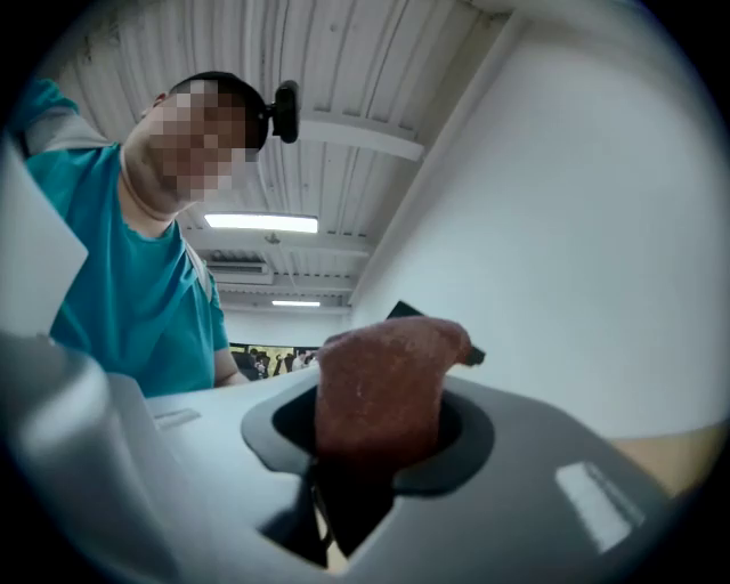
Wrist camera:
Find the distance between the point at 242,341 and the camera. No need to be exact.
The image puts the point at 242,341 at a depth of 3.9 meters.
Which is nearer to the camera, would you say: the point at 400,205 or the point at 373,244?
The point at 400,205 and the point at 373,244 differ in depth, and the closer of them is the point at 400,205.
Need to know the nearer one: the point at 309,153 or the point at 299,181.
Between the point at 309,153 and the point at 299,181, the one closer to the camera is the point at 309,153.
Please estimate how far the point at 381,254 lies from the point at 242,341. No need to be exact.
Between the point at 381,254 and the point at 242,341, the distance is 4.3 meters.
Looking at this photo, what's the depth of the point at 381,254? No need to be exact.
From the viewpoint of this photo, the point at 381,254 is 2.4 meters away.
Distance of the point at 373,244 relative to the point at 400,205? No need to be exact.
The distance from the point at 400,205 to the point at 373,244 is 1.0 meters.
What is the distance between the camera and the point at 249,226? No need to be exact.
The camera sees the point at 249,226 at a depth of 1.5 meters.
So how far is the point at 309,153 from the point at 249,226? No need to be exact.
Measured in 3D, the distance from the point at 309,153 to the point at 249,226 is 0.9 meters.
